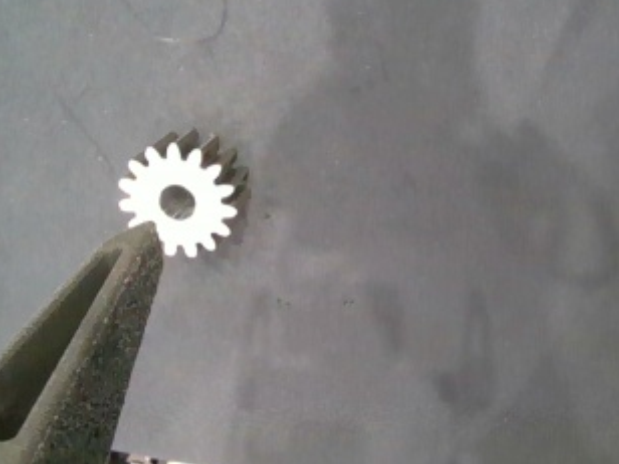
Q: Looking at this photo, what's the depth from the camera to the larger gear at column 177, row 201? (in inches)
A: 11.6 inches
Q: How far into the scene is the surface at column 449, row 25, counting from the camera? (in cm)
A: 27.3 centimeters
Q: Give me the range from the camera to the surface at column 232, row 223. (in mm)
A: 316 millimeters
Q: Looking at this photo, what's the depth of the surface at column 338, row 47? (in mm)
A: 282 millimeters
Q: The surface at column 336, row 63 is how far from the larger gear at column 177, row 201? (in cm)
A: 9.2 centimeters
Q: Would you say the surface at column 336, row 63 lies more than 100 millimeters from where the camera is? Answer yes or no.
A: yes
